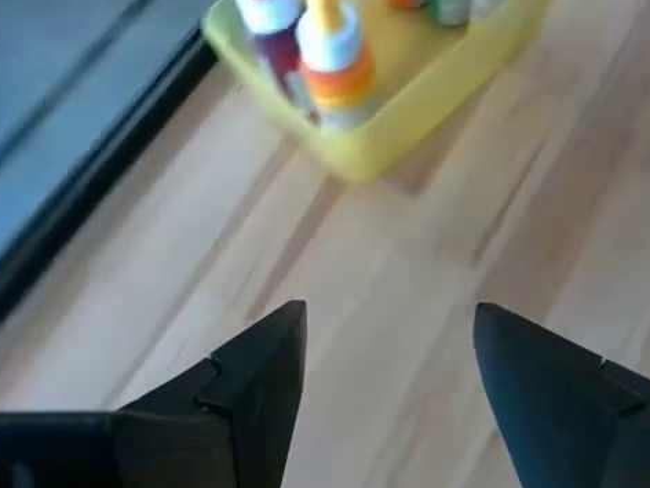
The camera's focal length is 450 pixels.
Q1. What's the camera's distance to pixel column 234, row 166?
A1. Around 0.298 metres.

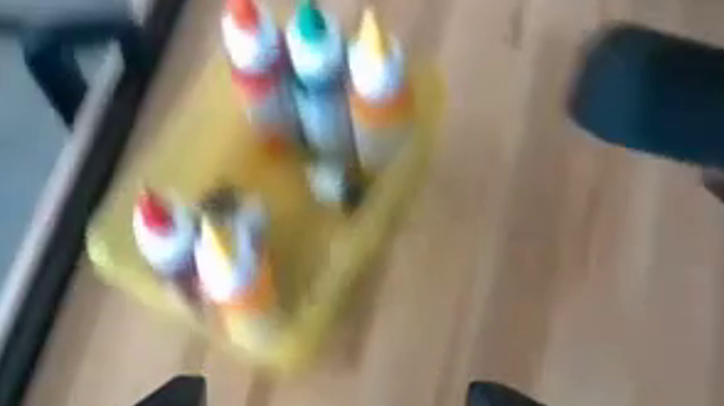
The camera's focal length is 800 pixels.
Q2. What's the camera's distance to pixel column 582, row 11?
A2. Around 0.541 metres.

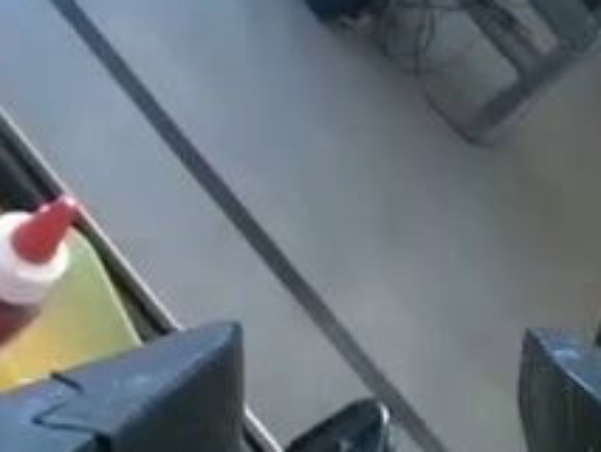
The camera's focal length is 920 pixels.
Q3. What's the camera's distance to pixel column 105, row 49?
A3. Around 2.037 metres.

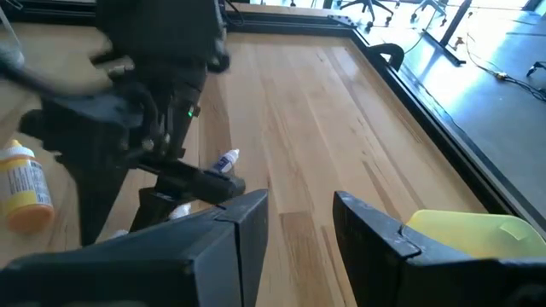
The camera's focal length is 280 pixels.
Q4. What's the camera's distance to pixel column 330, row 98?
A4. Around 0.493 metres.

